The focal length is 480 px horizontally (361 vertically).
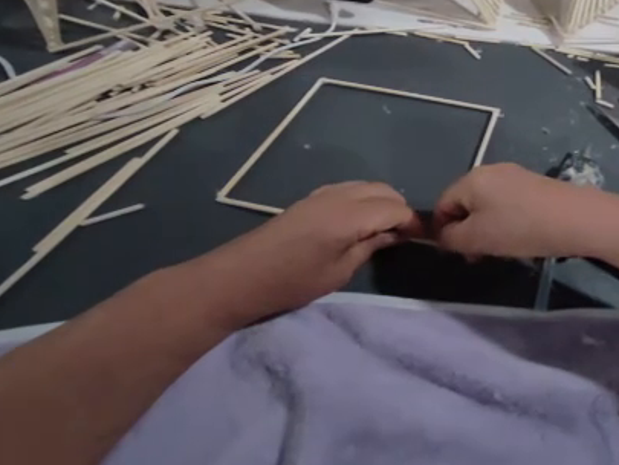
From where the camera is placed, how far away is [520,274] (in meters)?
0.325

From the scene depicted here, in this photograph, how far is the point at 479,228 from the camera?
0.255 metres

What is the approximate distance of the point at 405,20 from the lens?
45.0cm

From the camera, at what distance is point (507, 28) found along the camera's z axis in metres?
0.433

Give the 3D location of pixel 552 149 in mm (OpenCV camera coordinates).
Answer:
(197, -83, 369)

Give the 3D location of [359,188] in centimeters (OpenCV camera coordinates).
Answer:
(2.9, -3.4, 31.2)

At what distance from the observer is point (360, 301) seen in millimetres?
328

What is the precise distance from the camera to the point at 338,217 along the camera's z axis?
0.934 feet

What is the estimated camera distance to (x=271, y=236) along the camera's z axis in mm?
288

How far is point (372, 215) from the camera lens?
292 millimetres

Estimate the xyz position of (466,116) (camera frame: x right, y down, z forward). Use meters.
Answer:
(0.127, -0.123, 0.385)

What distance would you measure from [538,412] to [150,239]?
266mm

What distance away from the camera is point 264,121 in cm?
40.4
